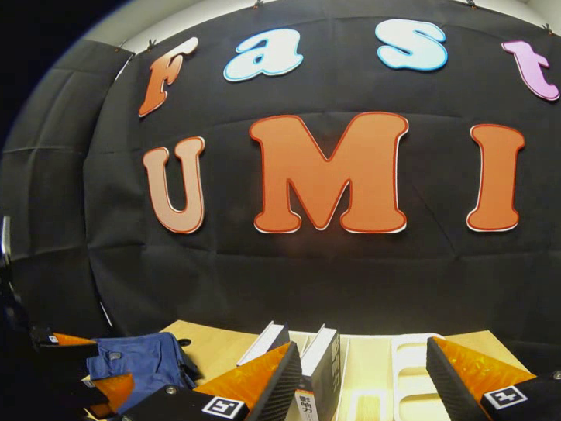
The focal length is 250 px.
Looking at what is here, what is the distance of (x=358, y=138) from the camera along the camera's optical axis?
0.500 meters

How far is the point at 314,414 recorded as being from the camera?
275 millimetres

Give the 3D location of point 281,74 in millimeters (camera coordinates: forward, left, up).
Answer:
(554, 25, 393)

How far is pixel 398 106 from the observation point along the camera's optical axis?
462 mm

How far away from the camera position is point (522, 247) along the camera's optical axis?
0.386 m

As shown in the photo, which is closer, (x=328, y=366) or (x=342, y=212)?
(x=328, y=366)

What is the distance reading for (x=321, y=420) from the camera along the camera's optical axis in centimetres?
28.0

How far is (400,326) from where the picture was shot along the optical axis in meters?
0.550

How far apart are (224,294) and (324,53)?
806 mm

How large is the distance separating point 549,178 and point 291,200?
66.7cm

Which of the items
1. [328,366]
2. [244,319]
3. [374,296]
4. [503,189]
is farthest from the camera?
[244,319]

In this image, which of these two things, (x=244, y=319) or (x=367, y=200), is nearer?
(x=367, y=200)

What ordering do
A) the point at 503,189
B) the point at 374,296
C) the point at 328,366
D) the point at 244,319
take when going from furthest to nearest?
the point at 244,319 → the point at 374,296 → the point at 503,189 → the point at 328,366

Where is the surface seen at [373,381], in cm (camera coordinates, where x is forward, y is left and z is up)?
(37.2, -16.5, -40.3)

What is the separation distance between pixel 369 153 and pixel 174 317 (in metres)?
0.924

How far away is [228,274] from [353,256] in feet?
1.198

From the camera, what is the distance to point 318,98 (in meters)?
0.525

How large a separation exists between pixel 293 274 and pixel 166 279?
49.3 cm

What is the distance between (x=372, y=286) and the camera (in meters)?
0.552

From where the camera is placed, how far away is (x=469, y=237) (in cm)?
44.3

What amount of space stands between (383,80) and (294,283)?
61.3 cm

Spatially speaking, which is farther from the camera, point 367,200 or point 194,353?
point 194,353

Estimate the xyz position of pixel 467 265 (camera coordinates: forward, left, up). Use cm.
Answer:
(45.4, -43.9, -14.5)
